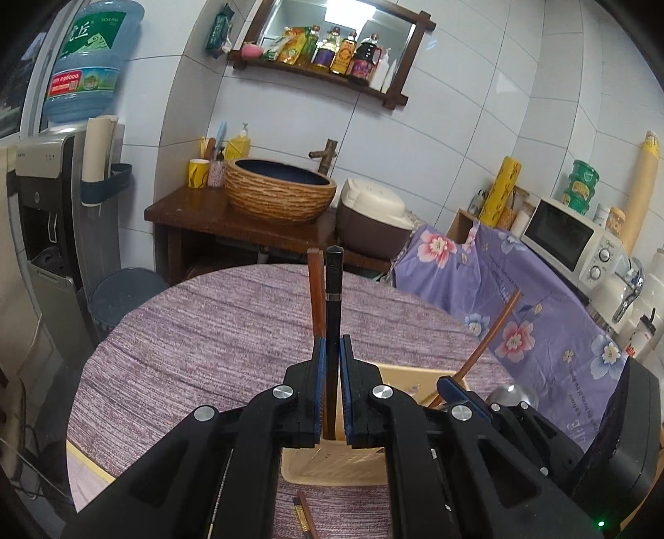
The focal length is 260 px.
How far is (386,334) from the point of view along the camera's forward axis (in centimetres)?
47.0

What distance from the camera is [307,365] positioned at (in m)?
0.096

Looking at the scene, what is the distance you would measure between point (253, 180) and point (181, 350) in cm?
50.8

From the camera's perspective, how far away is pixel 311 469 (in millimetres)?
176

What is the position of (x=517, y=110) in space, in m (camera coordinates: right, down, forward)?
(1.011, -0.923, 0.884)

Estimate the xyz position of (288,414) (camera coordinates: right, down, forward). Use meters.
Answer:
(-0.014, 0.044, 0.073)

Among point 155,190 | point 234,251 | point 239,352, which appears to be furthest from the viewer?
point 234,251

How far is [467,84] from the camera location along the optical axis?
2.730 ft

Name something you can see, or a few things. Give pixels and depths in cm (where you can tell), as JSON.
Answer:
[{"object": "cream perforated utensil basket", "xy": [332, 469], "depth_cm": 17.3}, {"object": "black chopstick", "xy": [333, 299]}]

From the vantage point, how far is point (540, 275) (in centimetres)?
67.7

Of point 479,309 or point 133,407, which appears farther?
point 479,309

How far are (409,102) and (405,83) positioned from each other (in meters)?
0.096

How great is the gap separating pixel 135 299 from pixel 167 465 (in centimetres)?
82.3

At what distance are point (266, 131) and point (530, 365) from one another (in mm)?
1318

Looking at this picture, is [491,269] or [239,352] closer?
[239,352]

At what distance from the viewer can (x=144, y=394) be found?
0.220m

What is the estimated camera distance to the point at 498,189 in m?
0.942

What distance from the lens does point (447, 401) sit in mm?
153
